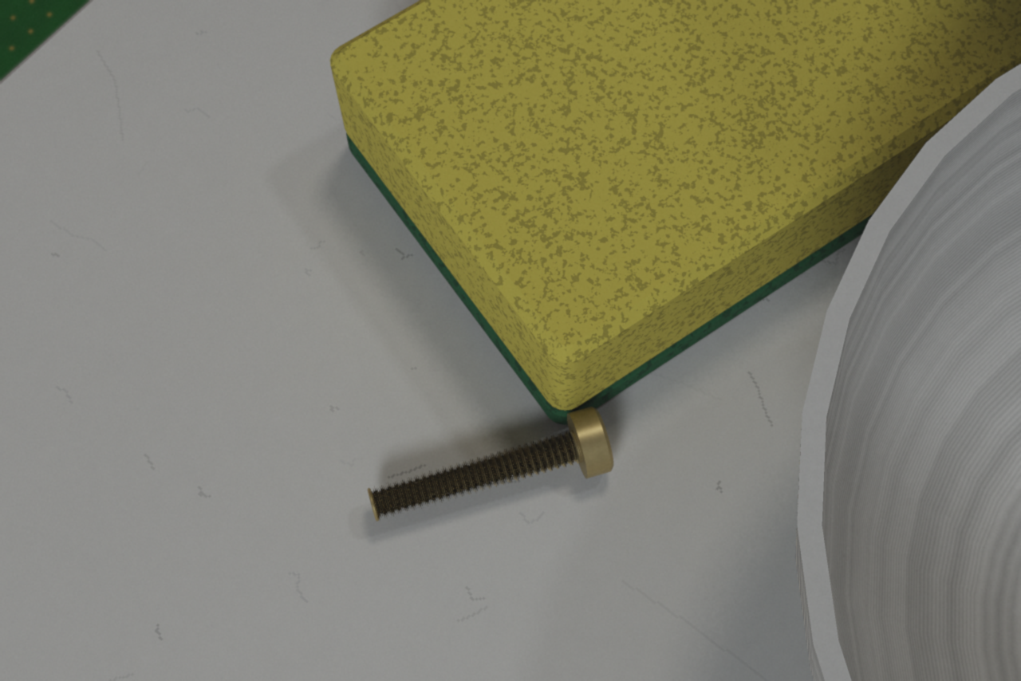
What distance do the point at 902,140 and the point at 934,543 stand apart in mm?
66

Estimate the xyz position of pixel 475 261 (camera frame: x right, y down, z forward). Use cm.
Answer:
(-0.6, -1.3, 25.2)

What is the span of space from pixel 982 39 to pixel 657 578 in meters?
0.106

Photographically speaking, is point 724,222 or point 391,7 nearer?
point 724,222

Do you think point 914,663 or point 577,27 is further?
point 577,27

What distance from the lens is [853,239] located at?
282 mm

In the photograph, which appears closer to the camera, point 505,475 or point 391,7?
point 505,475

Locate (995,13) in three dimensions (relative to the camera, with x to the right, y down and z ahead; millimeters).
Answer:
(82, -55, 265)

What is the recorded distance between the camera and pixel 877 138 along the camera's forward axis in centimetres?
25.6

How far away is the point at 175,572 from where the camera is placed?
0.854ft

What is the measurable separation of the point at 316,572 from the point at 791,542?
7.9 centimetres

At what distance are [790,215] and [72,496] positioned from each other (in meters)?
0.129

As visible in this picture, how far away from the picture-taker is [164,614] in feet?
0.844

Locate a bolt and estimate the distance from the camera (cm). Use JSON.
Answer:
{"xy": [527, 459], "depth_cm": 25.9}

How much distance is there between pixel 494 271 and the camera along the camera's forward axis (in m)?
0.248

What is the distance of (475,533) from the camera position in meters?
0.262

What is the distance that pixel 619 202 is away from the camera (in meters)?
0.252

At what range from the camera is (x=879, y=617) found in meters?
0.228
